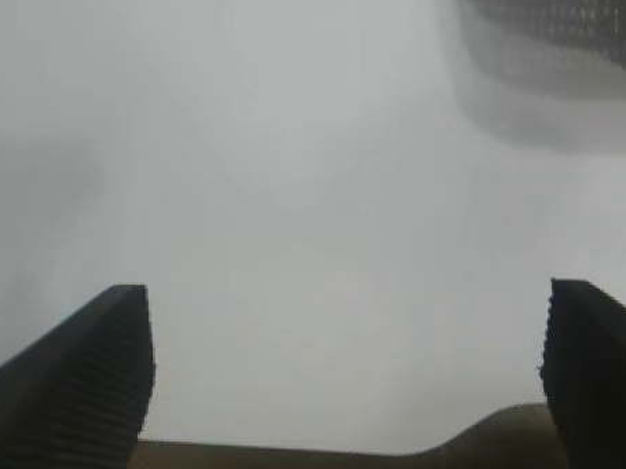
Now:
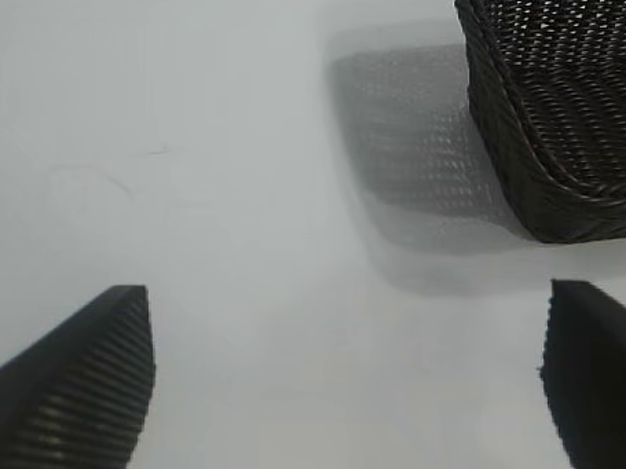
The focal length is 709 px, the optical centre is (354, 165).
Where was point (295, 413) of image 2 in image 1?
[346, 261]
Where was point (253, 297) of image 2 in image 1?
[313, 118]
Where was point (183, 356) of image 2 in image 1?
[227, 178]
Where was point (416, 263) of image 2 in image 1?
[510, 102]
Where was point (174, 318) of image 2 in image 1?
[219, 130]
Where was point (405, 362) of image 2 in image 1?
[477, 222]
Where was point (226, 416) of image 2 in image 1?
[270, 253]
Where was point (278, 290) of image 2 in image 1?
[342, 114]
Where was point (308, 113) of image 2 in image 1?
out of view
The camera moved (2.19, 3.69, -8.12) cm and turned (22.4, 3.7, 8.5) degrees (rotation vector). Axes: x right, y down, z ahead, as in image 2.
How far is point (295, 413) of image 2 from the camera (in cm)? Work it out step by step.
In image 1: (346, 261)
Lens distortion: small
Without the rotation = (346, 261) rotated by (-22.4, -3.7, -8.5) degrees = (334, 580)
Shift in y = 580 - 413 = 167 px
Pixels from centre = 580 - 165 = 415 px
Depth = (focal length · move down - pixels from centre · move ahead) / shift = (709 · 3.69 - 415 · (-8.12)) / 167 = (2616.21 - (-3369.8)) / 167 = 5986.01 / 167 = 35.8 cm
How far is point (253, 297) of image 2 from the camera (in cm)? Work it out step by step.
In image 1: (313, 118)
Lens distortion: small
Without the rotation = (313, 118) rotated by (-22.4, -3.7, -8.5) degrees = (278, 414)
Shift in y = 414 - 297 = 117 px
Pixels from centre = 414 - 165 = 249 px
Depth = (focal length · move down - pixels from centre · move ahead) / shift = (709 · 3.69 - 249 · (-8.12)) / 117 = (2616.21 - (-2021.88)) / 117 = 4638.09 / 117 = 39.6 cm
